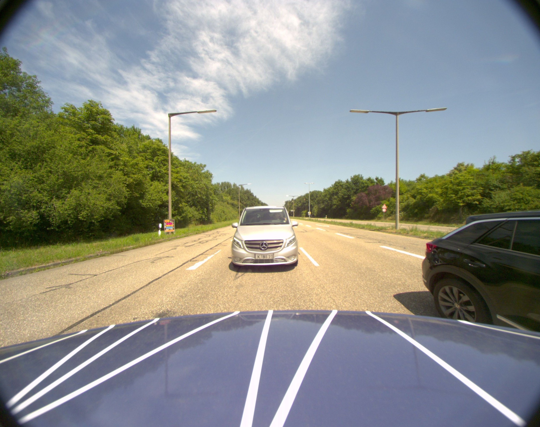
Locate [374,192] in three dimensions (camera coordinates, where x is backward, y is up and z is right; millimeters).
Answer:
(-43517, 5383, 23683)

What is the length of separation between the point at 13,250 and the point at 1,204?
3.59 meters

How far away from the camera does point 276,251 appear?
4905 mm

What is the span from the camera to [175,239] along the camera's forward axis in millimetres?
12754

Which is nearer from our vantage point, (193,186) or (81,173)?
(81,173)

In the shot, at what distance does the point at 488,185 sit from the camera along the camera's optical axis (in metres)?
22.2

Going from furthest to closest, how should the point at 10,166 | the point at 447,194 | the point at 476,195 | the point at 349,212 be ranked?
the point at 349,212 → the point at 447,194 → the point at 476,195 → the point at 10,166

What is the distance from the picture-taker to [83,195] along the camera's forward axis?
9230 millimetres

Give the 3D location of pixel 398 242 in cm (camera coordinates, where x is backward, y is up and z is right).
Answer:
(-1009, -145, 679)

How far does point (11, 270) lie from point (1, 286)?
103 centimetres

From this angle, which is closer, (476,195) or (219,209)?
(476,195)

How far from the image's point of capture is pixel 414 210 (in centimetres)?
3223

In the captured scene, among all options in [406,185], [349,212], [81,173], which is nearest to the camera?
[81,173]

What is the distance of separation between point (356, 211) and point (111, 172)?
51.5 meters

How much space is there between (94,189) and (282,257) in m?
13.0

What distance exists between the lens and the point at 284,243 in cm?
494

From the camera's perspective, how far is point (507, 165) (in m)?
23.5

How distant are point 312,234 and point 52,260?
13940 millimetres

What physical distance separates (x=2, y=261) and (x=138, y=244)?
13.3 feet

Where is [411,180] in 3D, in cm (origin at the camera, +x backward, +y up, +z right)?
(-4689, 877, 3478)

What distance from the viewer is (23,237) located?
32.0 ft

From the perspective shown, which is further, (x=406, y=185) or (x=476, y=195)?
(x=406, y=185)

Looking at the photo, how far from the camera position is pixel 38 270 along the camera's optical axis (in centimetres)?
572
